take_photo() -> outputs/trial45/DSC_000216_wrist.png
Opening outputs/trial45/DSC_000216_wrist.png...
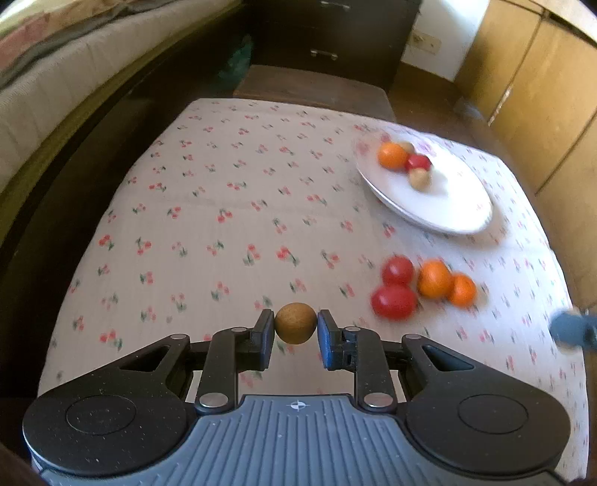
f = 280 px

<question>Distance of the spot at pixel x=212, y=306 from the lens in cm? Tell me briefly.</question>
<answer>Approximately 19.5 cm.</answer>
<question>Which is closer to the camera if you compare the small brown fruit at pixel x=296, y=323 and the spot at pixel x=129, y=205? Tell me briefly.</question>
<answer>the small brown fruit at pixel x=296, y=323</answer>
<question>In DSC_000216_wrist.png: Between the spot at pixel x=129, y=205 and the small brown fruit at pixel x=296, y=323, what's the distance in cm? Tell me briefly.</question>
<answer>About 20.1 cm.</answer>
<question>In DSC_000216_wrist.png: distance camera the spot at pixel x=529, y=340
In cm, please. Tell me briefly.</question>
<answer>I'd say 21.7 cm.</answer>
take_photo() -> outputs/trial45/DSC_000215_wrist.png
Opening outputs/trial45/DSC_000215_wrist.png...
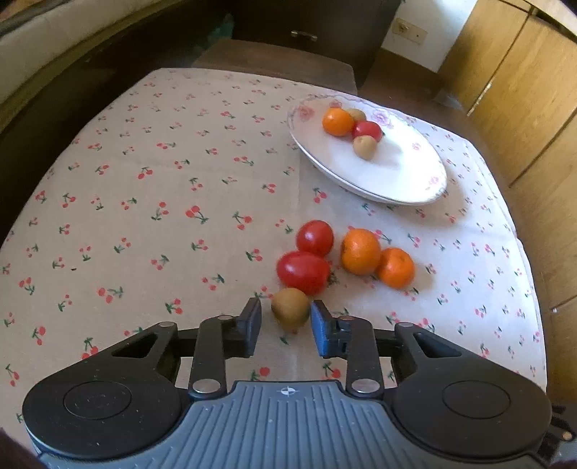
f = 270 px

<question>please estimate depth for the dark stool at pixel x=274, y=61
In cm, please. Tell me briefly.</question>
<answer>Approximately 38.9 cm.</answer>
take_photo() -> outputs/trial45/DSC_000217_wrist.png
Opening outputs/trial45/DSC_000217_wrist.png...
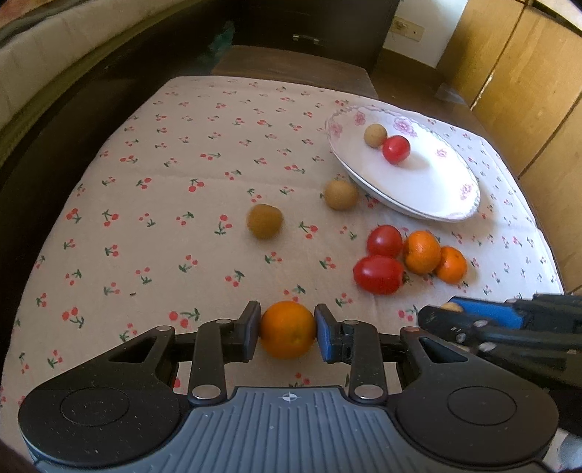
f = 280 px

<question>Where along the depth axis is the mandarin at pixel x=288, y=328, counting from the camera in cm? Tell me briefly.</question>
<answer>13.0 cm from the camera.</answer>
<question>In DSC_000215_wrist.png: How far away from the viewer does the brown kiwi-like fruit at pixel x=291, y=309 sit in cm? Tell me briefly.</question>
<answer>Close to 14.9 cm.</answer>
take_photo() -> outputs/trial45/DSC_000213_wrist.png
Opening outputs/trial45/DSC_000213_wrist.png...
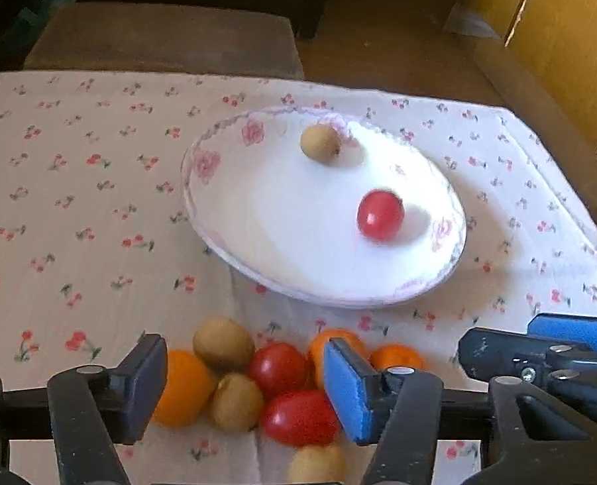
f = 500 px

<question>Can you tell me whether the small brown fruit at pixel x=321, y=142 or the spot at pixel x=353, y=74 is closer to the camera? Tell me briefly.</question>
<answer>The small brown fruit at pixel x=321, y=142, it seems.</answer>
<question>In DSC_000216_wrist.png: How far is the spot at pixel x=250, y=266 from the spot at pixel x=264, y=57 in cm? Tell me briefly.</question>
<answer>That's roughly 92.1 cm.</answer>
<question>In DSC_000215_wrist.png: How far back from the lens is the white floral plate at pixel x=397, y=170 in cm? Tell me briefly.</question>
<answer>28.2 cm from the camera.</answer>
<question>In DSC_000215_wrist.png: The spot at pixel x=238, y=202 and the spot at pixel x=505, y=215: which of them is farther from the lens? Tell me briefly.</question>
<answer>The spot at pixel x=505, y=215, I'd say.</answer>
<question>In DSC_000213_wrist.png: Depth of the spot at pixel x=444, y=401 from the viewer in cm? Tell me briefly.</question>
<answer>9.8 cm, roughly.</answer>
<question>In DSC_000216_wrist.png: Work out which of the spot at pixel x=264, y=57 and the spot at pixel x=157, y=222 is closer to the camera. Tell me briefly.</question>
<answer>The spot at pixel x=157, y=222 is closest.</answer>
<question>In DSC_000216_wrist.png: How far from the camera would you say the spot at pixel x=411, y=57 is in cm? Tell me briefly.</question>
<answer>It's roughly 105.3 cm from the lens.</answer>
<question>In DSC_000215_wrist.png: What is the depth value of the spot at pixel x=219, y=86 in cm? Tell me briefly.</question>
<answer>I'd estimate 32.2 cm.</answer>
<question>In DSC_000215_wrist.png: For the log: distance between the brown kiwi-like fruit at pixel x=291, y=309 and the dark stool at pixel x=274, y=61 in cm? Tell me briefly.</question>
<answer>Just about 42.6 cm.</answer>
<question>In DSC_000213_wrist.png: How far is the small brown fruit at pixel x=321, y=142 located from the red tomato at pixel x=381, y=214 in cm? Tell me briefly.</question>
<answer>Straight line: 7.7 cm.</answer>
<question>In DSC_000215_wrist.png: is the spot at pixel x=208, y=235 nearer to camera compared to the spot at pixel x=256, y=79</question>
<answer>Yes</answer>
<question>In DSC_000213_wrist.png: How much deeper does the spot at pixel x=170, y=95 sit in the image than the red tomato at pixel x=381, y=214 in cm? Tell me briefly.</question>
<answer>By about 9.2 cm.</answer>
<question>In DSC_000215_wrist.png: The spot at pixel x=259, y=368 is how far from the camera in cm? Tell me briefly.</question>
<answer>The spot at pixel x=259, y=368 sits about 15.5 cm away.</answer>
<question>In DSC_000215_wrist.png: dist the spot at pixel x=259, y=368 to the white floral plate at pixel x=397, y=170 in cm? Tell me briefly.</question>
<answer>Around 25.0 cm.</answer>
